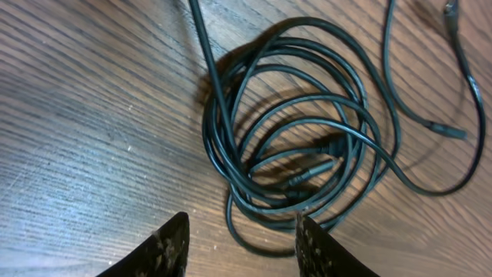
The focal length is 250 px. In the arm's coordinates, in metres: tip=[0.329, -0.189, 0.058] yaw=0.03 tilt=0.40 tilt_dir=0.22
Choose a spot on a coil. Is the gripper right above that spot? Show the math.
Coil: at (214, 142)
Where the gripper would land: (204, 157)
Error right in the picture ≈ 0.005 m
Error up in the picture ≈ 0.011 m
Picture right, in the arm's axes = (cos(yaw), sin(yaw)) = (cos(0.03), sin(0.03)) = (1.000, 0.030)
Picture up, in the arm's axes = (-sin(yaw), cos(yaw)) = (-0.030, 1.000)
Move = error right × picture right + error up × picture up = 0.005 × (1.000, 0.030) + 0.011 × (-0.030, 1.000) = (0.005, 0.011) m
New position = tip + move = (0.329, -0.189) + (0.005, 0.011) = (0.334, -0.178) m
Distance to move = √(0.005² + 0.011²) = 0.012 m
Lined up (within 0.02 m)? 0.012 < 0.02, so yes
